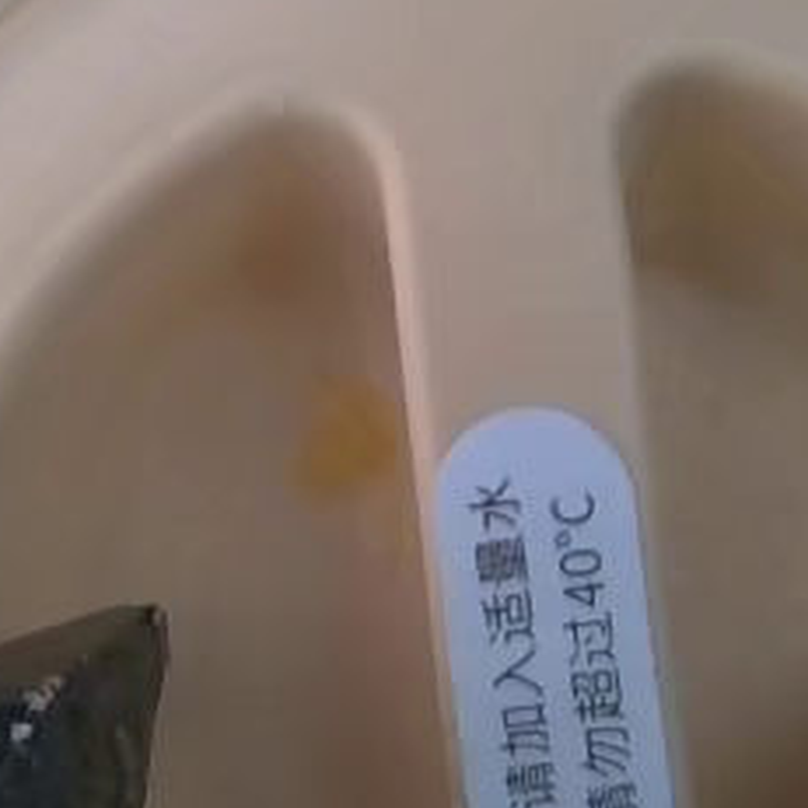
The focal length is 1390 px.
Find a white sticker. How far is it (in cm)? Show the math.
Pixel: (540, 550)
Edge pixels: (459, 744), (660, 719)
Apparent size = sqrt((660 - 459)**2 + (744 - 719)**2) = 203 px
Physical size ~ 1.3 cm
Distance from the camera = focal length * physical size / apparent size = 1390 * 1.3 / 203 = 8.9 cm
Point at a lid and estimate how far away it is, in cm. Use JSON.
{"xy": [529, 229], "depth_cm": 9.7}
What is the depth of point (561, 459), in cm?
9.1
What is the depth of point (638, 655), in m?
0.089
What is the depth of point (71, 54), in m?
0.106
